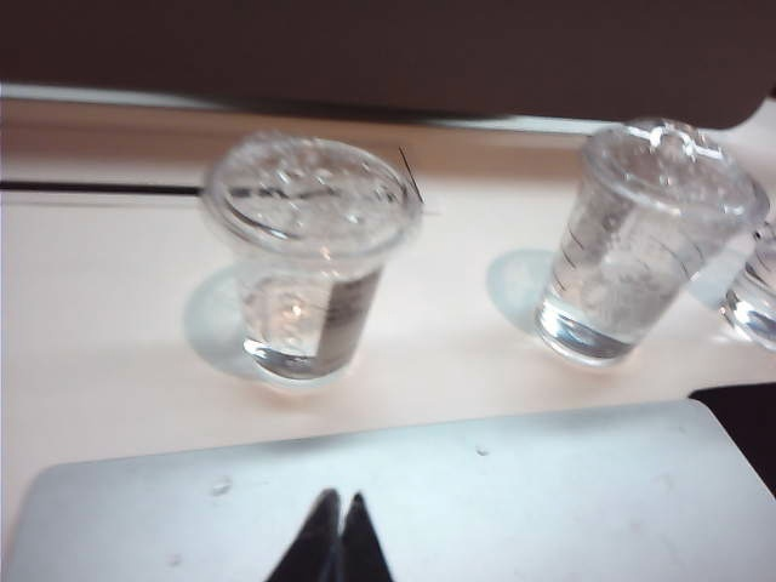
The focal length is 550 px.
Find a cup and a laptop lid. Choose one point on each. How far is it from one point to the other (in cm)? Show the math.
Cup: pixel (308, 260), depth ~ 22.1 cm
Laptop lid: pixel (388, 496), depth ~ 23.3 cm
Gap in the image plane ~ 10.4 cm
Depth gap = 23.3 - 22.1 = 1.2 cm
Straight-line distance = sqrt(gap in the image plane**2 + depth gap**2) = sqrt(10.4**2 + 1.2**2) = 10.5 cm
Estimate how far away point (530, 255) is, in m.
0.423
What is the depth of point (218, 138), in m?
0.471
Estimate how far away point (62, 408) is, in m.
0.260
